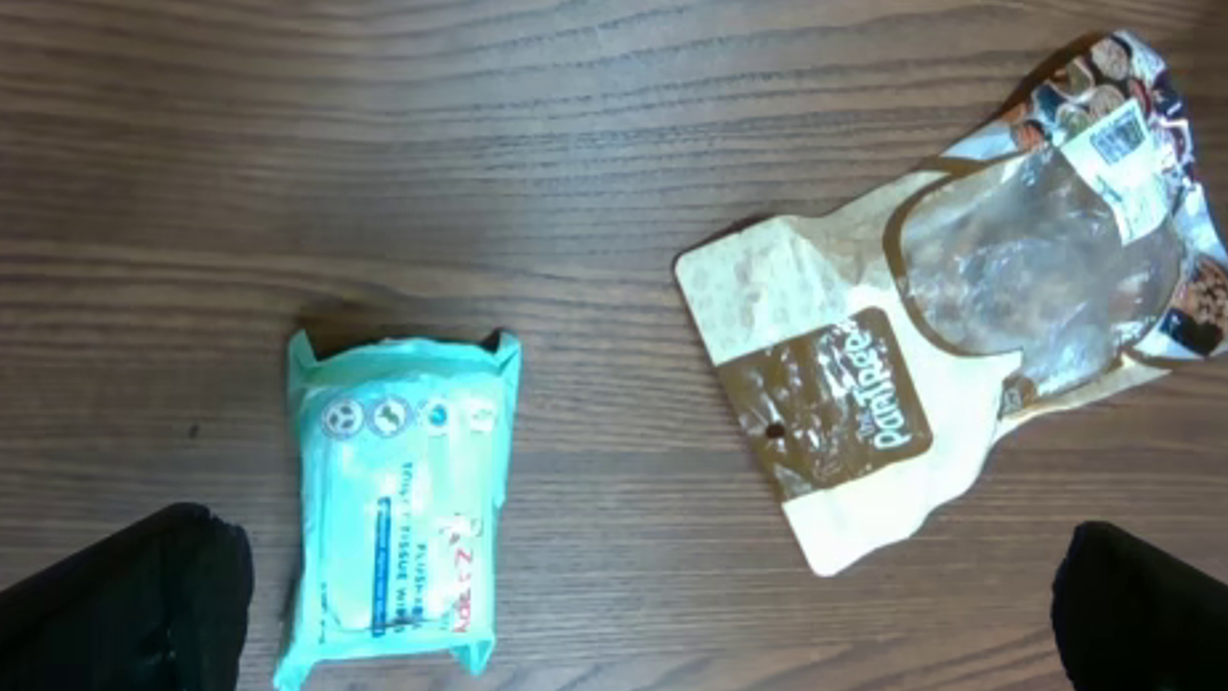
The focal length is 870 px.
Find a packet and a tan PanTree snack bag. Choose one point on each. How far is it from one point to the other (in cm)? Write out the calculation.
Packet: pixel (408, 405), depth ≈ 29.2 cm
Tan PanTree snack bag: pixel (921, 317), depth ≈ 36.7 cm
Offset across the image ≈ 19.9 cm
Depth offset = 36.7 − 29.2 = 7.5 cm
Total distance = √(offset across the image² + depth offset²) = √(19.9² + 7.5²) = 21.3 cm
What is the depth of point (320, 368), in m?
0.286
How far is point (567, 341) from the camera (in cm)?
32.6
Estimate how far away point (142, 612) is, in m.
0.081
